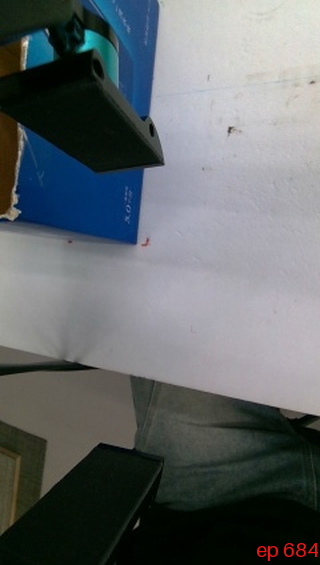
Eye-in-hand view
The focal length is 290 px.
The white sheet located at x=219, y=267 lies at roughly 0.284 m from the camera.
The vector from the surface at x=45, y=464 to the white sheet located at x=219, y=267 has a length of 1.250 m.
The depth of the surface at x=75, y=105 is 0.065 m.
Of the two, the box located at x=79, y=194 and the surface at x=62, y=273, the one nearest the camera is the box located at x=79, y=194.
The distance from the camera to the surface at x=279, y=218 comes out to 0.265 m.
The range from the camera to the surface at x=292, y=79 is 0.257 m.
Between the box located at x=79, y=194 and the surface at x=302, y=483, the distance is 0.407 m.
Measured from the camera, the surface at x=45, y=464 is 1.146 m away.
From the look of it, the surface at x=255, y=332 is 0.275 m from the camera.
